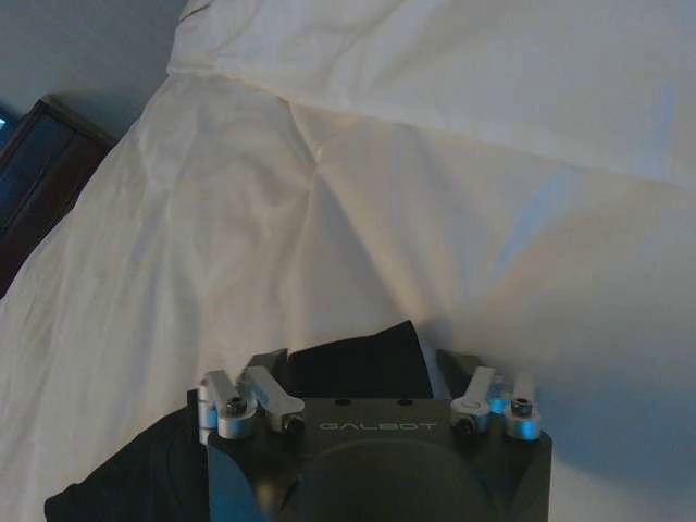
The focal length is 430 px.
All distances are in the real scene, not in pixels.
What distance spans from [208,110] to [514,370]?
631mm

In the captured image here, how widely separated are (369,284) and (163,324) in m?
0.270

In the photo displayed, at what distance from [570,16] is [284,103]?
41.2 cm

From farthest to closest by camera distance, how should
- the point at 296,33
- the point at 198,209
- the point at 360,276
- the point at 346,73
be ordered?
1. the point at 198,209
2. the point at 296,33
3. the point at 346,73
4. the point at 360,276

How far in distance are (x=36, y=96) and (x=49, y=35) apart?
15.05 inches

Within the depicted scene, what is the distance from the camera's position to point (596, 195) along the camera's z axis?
178 millimetres

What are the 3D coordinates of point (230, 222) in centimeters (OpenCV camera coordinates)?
(-11.3, -4.2, 42.4)

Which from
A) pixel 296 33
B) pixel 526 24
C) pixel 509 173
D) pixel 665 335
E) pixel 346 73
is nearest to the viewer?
pixel 665 335

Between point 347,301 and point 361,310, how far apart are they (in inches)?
0.48

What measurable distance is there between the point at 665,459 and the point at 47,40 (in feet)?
11.426

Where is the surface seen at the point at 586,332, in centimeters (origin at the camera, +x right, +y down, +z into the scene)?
(9.3, 2.6, 16.2)

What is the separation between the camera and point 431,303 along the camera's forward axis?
0.215 metres

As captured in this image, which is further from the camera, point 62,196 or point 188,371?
point 62,196

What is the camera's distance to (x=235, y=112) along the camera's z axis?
59.4cm

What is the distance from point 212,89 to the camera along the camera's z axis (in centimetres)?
72.3

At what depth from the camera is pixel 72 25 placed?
2.657 m

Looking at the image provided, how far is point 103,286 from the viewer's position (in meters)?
0.593

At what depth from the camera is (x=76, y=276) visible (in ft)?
2.458

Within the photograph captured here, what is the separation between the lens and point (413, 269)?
23.0cm

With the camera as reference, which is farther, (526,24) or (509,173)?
(509,173)

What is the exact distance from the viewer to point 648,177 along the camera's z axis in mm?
160

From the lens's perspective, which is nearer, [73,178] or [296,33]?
[296,33]

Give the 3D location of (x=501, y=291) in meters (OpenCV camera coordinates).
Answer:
(0.072, 0.013, 0.192)
